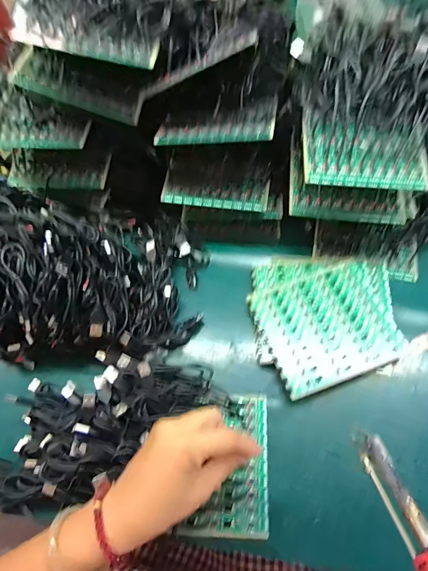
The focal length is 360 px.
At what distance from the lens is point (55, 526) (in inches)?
11.00

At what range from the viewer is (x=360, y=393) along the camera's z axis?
39.9 centimetres

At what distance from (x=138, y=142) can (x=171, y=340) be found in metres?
0.290

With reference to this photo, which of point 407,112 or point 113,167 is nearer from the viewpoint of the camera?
point 407,112

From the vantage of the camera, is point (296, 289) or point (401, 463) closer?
point (401, 463)

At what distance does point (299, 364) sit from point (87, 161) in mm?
410

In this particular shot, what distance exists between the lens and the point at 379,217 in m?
0.440

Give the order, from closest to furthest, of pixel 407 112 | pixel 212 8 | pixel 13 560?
pixel 13 560 → pixel 407 112 → pixel 212 8

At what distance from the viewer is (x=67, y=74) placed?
1.533 feet

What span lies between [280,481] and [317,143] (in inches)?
14.93

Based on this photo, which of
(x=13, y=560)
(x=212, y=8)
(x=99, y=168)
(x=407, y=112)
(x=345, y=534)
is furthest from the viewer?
(x=99, y=168)

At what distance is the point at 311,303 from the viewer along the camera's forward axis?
0.448 m

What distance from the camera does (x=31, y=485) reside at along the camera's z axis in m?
0.355

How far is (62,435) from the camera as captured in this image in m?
0.357

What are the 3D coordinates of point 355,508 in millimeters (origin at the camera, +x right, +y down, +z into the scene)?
(148, 233, 344)

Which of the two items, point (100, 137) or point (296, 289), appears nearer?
point (296, 289)

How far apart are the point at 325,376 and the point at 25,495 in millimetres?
339

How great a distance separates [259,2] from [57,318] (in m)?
0.448

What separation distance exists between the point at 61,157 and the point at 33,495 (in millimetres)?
441

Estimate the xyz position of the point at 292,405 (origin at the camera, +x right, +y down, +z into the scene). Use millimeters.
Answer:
(93, 141, 401)

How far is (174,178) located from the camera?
511 millimetres

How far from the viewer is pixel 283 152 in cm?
49.1

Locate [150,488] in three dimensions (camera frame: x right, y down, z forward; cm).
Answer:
(-4.8, 15.6, 26.2)
